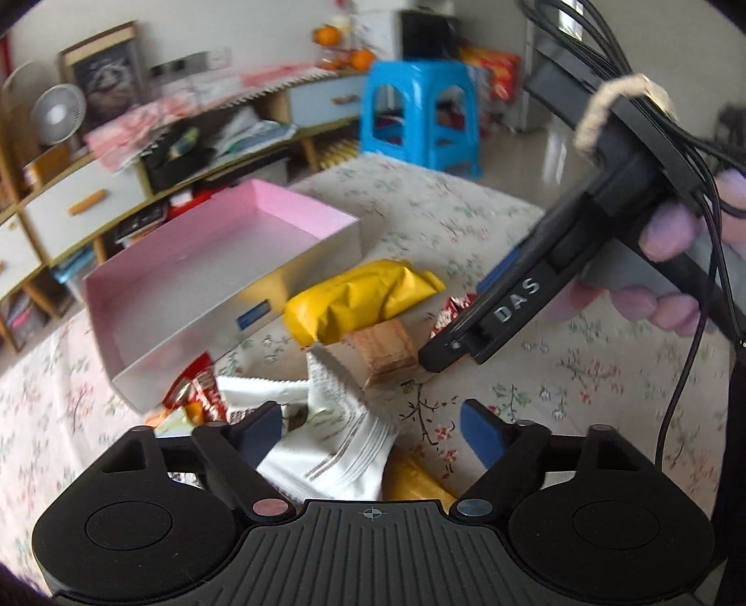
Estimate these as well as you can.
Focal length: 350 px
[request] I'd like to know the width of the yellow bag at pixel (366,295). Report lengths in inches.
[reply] 2 in
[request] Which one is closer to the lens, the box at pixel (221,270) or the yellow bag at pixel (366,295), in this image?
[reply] The yellow bag
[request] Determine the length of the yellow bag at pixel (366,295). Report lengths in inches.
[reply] 4 in
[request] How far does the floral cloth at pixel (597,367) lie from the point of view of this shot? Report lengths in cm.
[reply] 23 cm
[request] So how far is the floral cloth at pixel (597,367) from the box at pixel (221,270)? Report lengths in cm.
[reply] 37 cm
